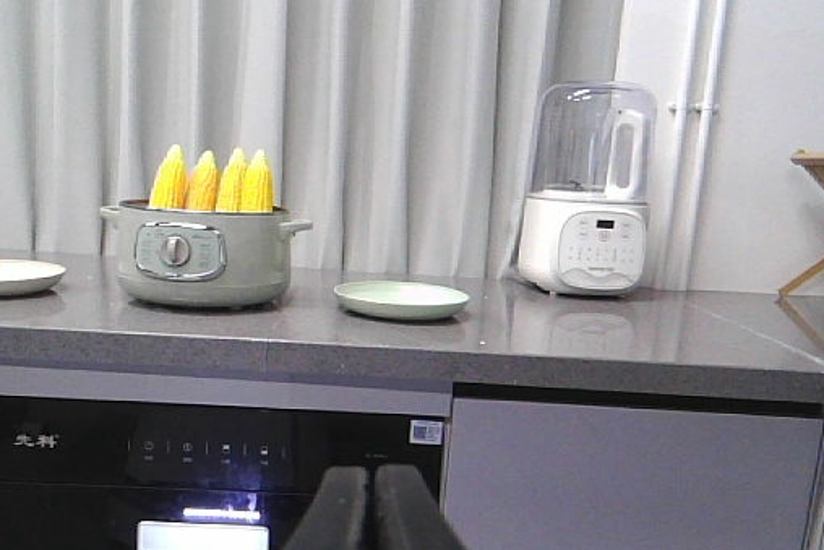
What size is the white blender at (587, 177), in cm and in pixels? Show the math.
Real span ≈ 35.6 cm
Edge pixels: (578, 292), (596, 84)
Span in the image = √((596 − 578)² + (292 − 84)²) = 209 px
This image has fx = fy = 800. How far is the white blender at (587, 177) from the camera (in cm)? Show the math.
Distance from the camera = focal length × real span ÷ span in the image = 800 × 35.6 ÷ 209 = 136.3 cm
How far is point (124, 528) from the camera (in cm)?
101.6
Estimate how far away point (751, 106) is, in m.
1.526
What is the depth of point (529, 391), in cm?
98.1
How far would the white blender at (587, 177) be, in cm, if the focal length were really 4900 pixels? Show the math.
Distance from the camera = focal length × real span ÷ span in the image = 4900 × 35.6 ÷ 209 = 834.6 cm
